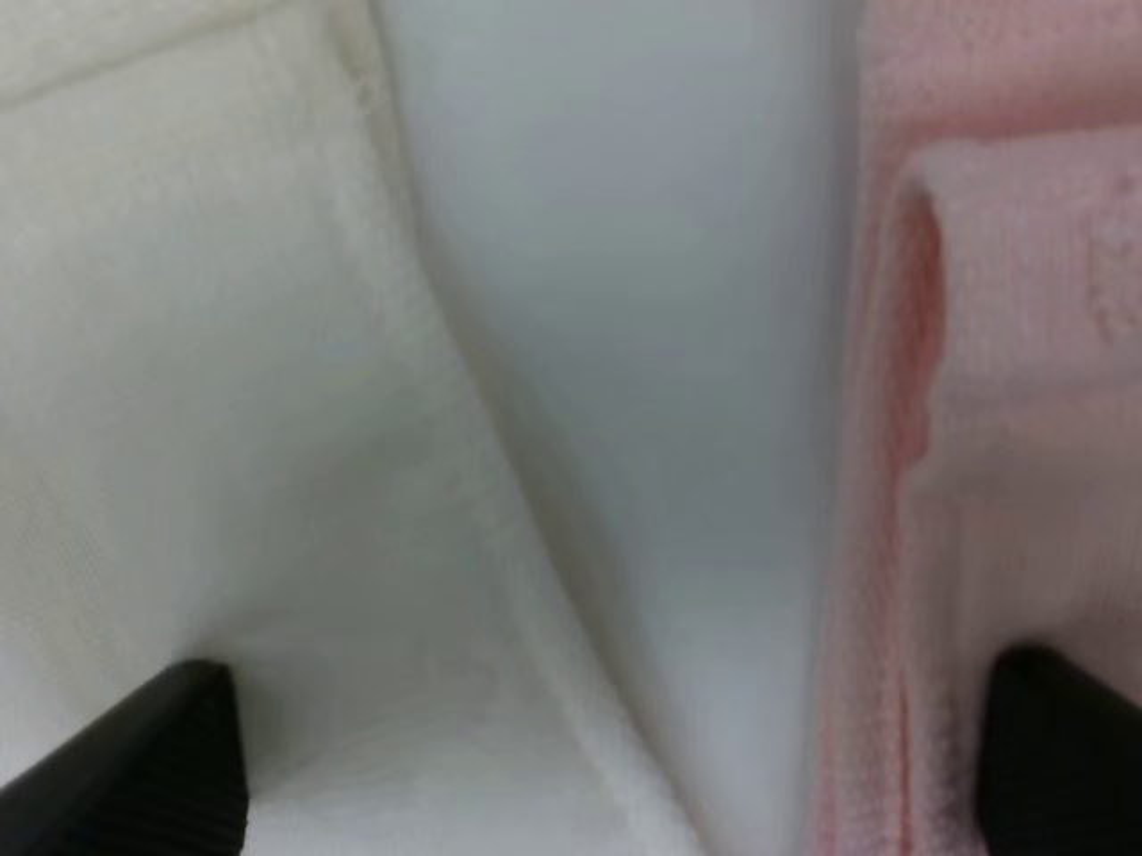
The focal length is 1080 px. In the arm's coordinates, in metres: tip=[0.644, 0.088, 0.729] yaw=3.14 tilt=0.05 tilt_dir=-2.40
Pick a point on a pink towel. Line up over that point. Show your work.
Pink towel: pixel (993, 471)
Spot straight below the gripper: (610, 700)
Error right in the picture ≈ 0.036 m
Error up in the picture ≈ 0.031 m
Picture right, in the arm's axes = (cos(yaw), sin(yaw)) = (cos(3.14), sin(3.14)) = (-1.000, 0.002)
Picture up, in the arm's axes = (-sin(yaw), cos(yaw)) = (-0.002, -1.000)
Move = error right × picture right + error up × picture up = 0.036 × (-1.000, 0.002) + 0.031 × (-0.002, -1.000) = (-0.036, -0.031) m
New position = tip + move = (0.644, 0.088) + (-0.036, -0.031) = (0.608, 0.057) m
Length of the move = √((-0.036)² + (-0.031)²) = 0.048 m
Lined up before the move (within 0.02 m)? 0.048 ≥ 0.02, so no
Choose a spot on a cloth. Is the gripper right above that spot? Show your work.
Cloth: pixel (256, 477)
Spot straight below the gripper: (610, 700)
Error right in the picture ≈ -0.038 m
Error up in the picture ≈ 0.027 m
Picture right, in the arm's axes = (cos(yaw), sin(yaw)) = (cos(3.14), sin(3.14)) = (-1.000, 0.002)
Picture up, in the arm's axes = (-sin(yaw), cos(yaw)) = (-0.002, -1.000)
Move = error right × picture right + error up × picture up = -0.038 × (-1.000, 0.002) + 0.027 × (-0.002, -1.000) = (0.038, -0.027) m
New position = tip + move = (0.644, 0.088) + (0.038, -0.027) = (0.682, 0.061) m
Length of the move = √(0.038² + (-0.027)²) = 0.047 m
Lined up (within 0.02 m)? 0.047 ≥ 0.02, so no
